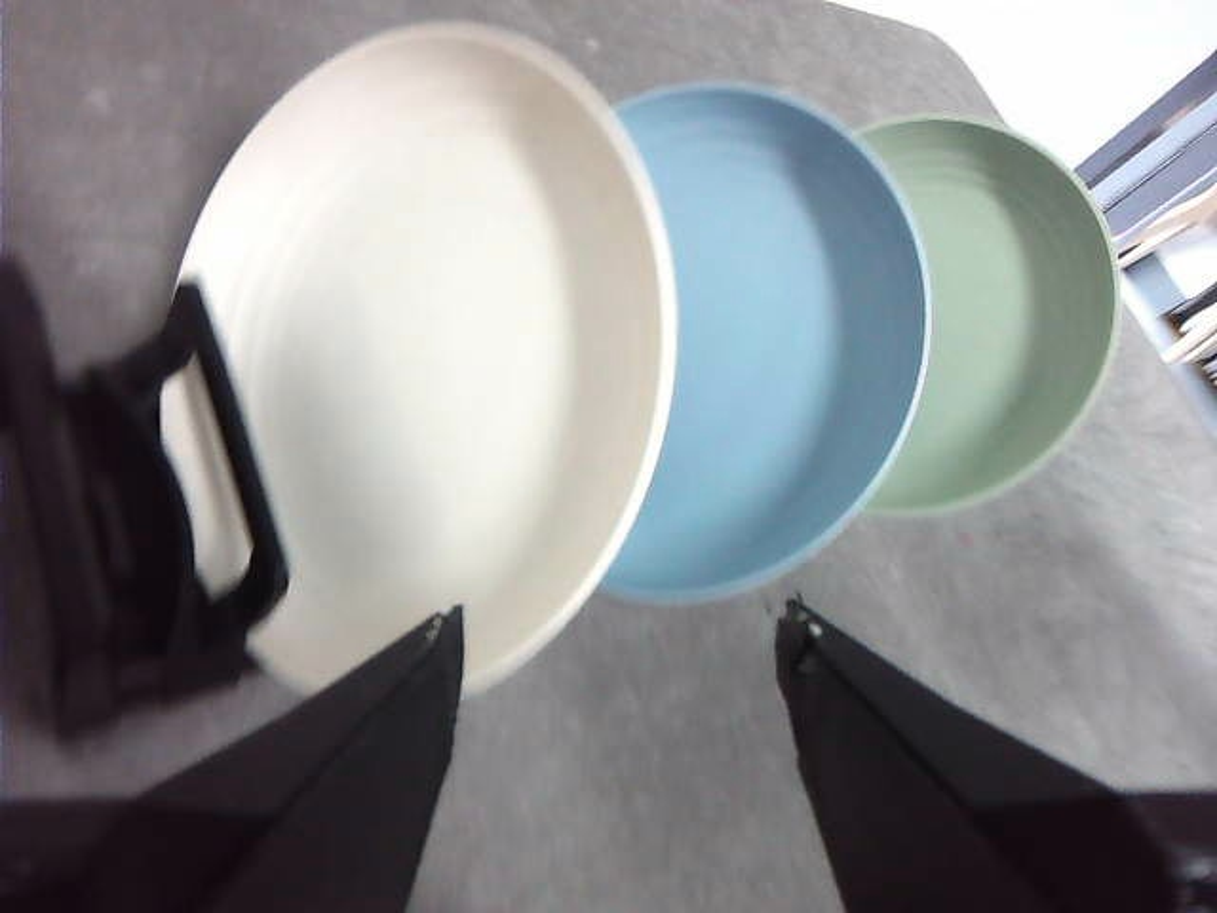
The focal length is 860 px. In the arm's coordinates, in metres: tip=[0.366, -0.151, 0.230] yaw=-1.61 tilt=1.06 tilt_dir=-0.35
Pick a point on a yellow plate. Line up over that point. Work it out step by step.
Yellow plate: pixel (426, 341)
Going straight down, the gripper lands at: (298, 905)
Gap right in the image ≈ -0.012 m (measured parallel to the ground, though from here the point appears right of the landing spot)
Gap up in the image ≈ 0.158 m
Image right, in the arm's axes = (cos(yaw), sin(yaw)) = (cos(-1.61), sin(-1.61)) = (-0.039, -0.999)
Image up, in the arm's axes = (-sin(yaw), cos(yaw)) = (0.999, -0.039)
Move = gap right × image right + gap up × image up = -0.012 × (-0.039, -0.999) + 0.158 × (0.999, -0.039) = (0.158, 0.006) m
New position = tip + move = (0.366, -0.151) + (0.158, 0.006) = (0.524, -0.145) m
Length of the move = √(0.158² + 0.006²) = 0.158 m
Lined up before moving (within 0.02 m)? 0.158 ≥ 0.02, so no
